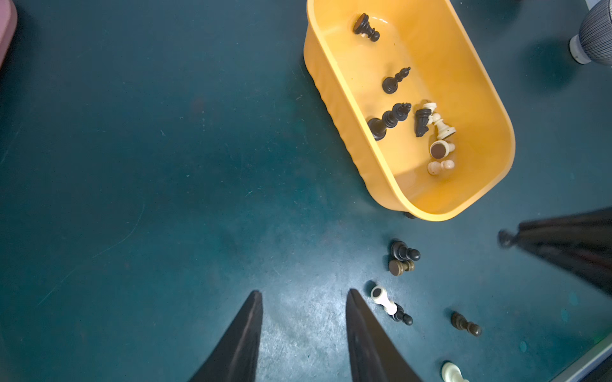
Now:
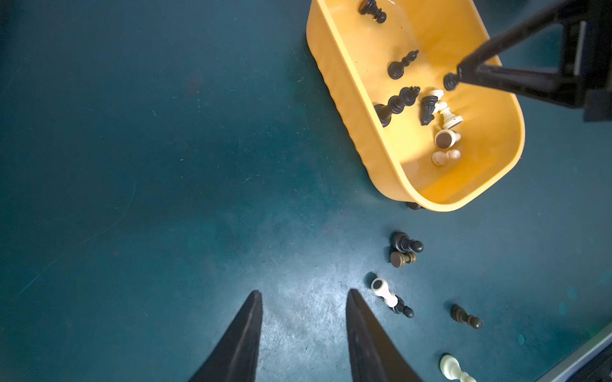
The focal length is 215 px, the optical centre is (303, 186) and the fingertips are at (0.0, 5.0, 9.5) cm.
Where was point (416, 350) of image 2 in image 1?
[417, 358]
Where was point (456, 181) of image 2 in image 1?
[451, 191]
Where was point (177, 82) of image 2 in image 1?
[183, 104]
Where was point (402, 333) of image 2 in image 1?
[403, 340]
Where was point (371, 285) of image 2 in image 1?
[370, 293]
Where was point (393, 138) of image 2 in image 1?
[386, 150]
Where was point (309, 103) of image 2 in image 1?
[308, 119]
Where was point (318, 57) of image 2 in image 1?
[315, 75]
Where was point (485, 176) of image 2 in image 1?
[479, 185]
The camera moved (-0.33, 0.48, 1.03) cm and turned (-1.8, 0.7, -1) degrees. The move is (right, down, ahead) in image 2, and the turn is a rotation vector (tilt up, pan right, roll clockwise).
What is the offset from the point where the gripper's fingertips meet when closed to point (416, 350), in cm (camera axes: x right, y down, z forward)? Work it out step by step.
In image 1: (417, 358)
Lens distortion: small
Corrected for the turn = (417, 358) rotated by (1.8, -0.7, 1) degrees = (408, 348)
Parallax in x = 408 - 416 = -8 px, too small to triangulate
Depth by eye ~ 23.4 cm
Right of the camera ~ 12.3 cm
Down from the camera ~ 16.9 cm
From the fingertips = (right, down, depth) - fingertips = (12.3, 16.9, 23.4) - (0.0, 5.0, 9.5) = (12.3, 11.9, 13.9) cm
Is that point where the fingertips would close? no
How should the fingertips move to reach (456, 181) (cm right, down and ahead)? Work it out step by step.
In image 1: (451, 191)
Lens distortion: small
Corrected for the turn = (451, 191) rotated by (1.8, -0.7, 1) degrees = (447, 187)
Parallax in x = 447 - 456 = -9 px, too small to triangulate
Depth by eye ~ 22.6 cm
Right of the camera = (x - centre x) * depth / focal length = (456 - 303) * 22.6 / 215 = 16.1 cm
Down from the camera = (y - centre y) * depth / focal length = (181 - 186) * 22.6 / 215 = -0.5 cm
From the fingertips = (right, down, depth) - fingertips = (16.1, -0.5, 22.6) - (0.0, 5.0, 9.5) = (16.1, -5.5, 13.1) cm
Is that point where the fingertips would close? no
